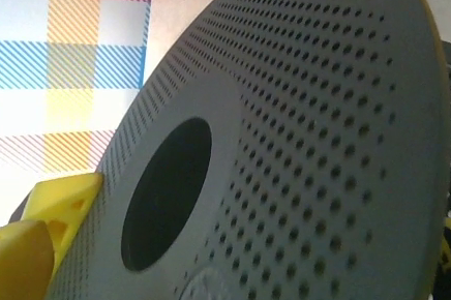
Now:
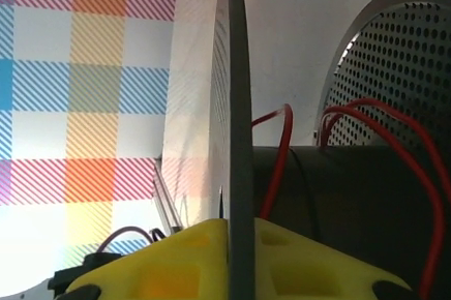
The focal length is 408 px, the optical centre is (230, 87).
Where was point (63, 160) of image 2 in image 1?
[42, 136]
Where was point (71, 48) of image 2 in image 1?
[49, 28]
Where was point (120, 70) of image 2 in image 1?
[96, 49]
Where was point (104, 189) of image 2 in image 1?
[82, 160]
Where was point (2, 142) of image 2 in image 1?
out of view
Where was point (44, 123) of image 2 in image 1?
[23, 101]
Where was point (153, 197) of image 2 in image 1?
hidden
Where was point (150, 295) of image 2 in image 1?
on the gripper
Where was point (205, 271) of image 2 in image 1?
on the gripper
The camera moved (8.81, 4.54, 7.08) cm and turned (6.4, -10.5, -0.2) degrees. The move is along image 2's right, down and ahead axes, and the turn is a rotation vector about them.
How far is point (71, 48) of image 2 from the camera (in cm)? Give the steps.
Match in image 1: (49, 28)
Lens distortion: small
Without the rotation = (49, 28) rotated by (-6.4, 10.5, 0.2) degrees = (134, 76)
Parallax in x = 134 - 71 = 63 px
Pixels from centre = 134 - 230 = -96 px
Depth = (focal length × move right - pixels from centre × move ahead) / parallax = (408 × 8.81 - (-96) × 7.08) / 63 = (3594.48 - (-679.68)) / 63 = 4274.16 / 63 = 67.8 cm
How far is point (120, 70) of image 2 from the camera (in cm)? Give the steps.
Match in image 1: (96, 49)
Lens distortion: small
Without the rotation = (96, 49) rotated by (-6.4, 10.5, 0.2) degrees = (175, 95)
Parallax in x = 175 - 120 = 55 px
Pixels from centre = 175 - 230 = -55 px
Depth = (focal length × move right - pixels from centre × move ahead) / parallax = (408 × 8.81 - (-55) × 7.08) / 55 = (3594.48 - (-389.4)) / 55 = 3983.88 / 55 = 72.4 cm
